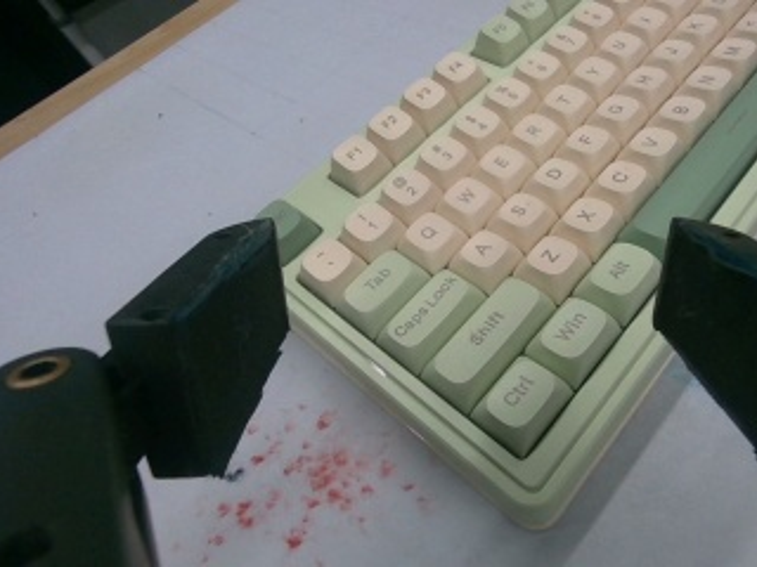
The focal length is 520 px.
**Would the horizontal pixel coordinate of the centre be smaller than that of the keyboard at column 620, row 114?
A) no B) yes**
B

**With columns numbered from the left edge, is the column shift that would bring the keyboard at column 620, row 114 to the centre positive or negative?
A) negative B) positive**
A

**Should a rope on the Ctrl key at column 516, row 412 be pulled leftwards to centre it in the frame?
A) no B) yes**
B

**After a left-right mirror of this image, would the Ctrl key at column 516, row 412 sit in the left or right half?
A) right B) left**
B

